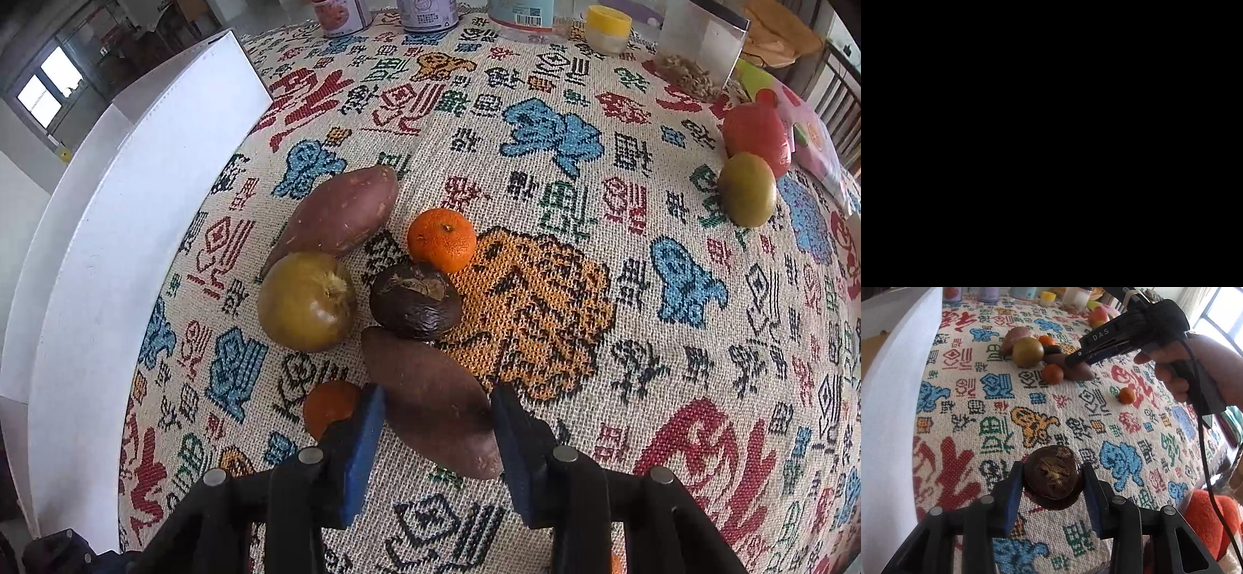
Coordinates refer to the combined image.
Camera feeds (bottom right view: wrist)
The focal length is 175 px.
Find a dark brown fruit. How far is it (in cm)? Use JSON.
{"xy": [1052, 477], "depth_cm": 10.1}
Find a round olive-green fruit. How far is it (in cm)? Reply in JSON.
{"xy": [1027, 352], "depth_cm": 24.1}
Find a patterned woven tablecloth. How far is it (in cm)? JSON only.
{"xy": [1003, 415], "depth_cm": 20.7}
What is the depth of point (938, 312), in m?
0.227
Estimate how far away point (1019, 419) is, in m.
0.212
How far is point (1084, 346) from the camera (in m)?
0.187
